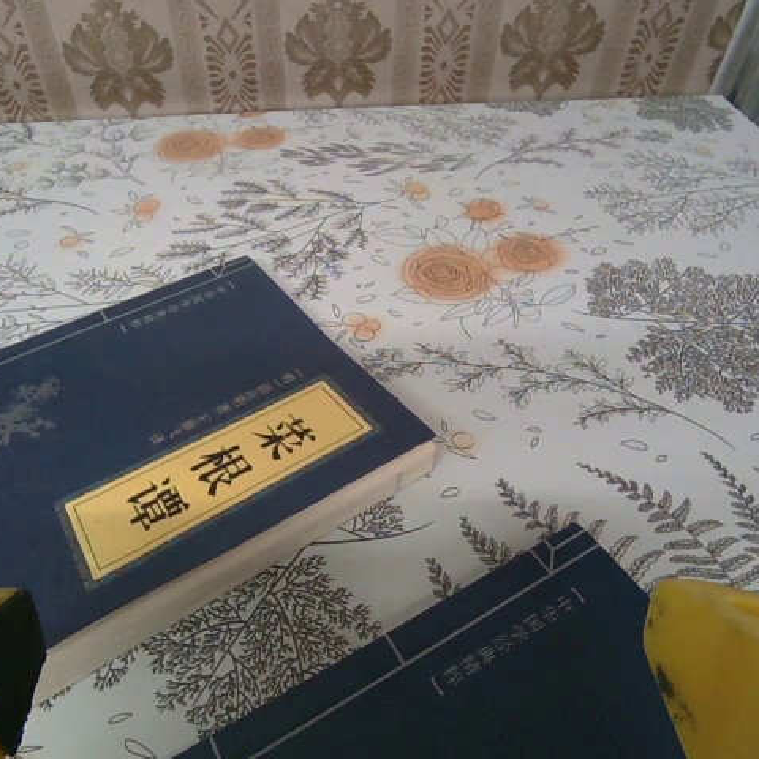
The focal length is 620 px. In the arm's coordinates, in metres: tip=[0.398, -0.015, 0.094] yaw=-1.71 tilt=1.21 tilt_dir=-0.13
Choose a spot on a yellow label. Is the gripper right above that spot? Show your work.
Yellow label: pixel (128, 481)
Spot straight below the gripper: (347, 741)
Offset right in the picture ≈ -0.064 m
Offset up in the picture ≈ 0.069 m
Picture right, in the arm's axes = (cos(yaw), sin(yaw)) = (cos(-1.71), sin(-1.71)) = (-0.139, -0.990)
Picture up, in the arm's axes = (-sin(yaw), cos(yaw)) = (0.990, -0.139)
Move = offset right * picture right + offset up * picture up = -0.064 * (-0.139, -0.990) + 0.069 * (0.990, -0.139) = (0.077, 0.054) m
New position = tip + move = (0.398, -0.015) + (0.077, 0.054) = (0.475, 0.039) m
Length of the move = sqrt(0.077^2 + 0.054^2) = 0.094 m
Lined up (within 0.02 m)? 0.094 >= 0.02, so no
